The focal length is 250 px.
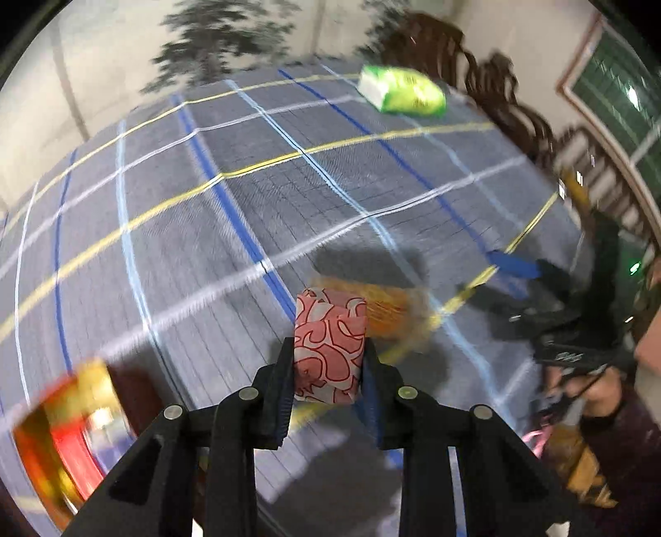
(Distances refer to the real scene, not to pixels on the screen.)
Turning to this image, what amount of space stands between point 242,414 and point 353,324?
5.7cm

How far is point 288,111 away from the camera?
0.958 ft

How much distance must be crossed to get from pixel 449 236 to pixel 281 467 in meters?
0.25

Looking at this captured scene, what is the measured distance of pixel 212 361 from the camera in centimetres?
15.7

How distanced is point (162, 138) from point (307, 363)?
1.108ft

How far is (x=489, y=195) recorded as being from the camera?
0.29 metres

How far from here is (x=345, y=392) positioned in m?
0.10

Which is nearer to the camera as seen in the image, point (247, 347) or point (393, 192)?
point (247, 347)

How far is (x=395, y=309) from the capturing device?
0.18 metres

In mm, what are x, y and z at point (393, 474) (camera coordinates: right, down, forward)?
(47, 141, 141)

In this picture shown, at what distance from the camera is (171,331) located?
159 mm

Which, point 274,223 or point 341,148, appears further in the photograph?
point 341,148

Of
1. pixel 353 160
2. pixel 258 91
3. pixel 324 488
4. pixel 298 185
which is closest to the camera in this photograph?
pixel 324 488

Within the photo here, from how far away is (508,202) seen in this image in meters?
0.30

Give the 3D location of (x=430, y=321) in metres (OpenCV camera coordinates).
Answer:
(0.084, 0.034, 0.196)

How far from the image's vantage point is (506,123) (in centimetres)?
127.3

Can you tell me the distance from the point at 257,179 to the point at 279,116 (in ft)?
0.43
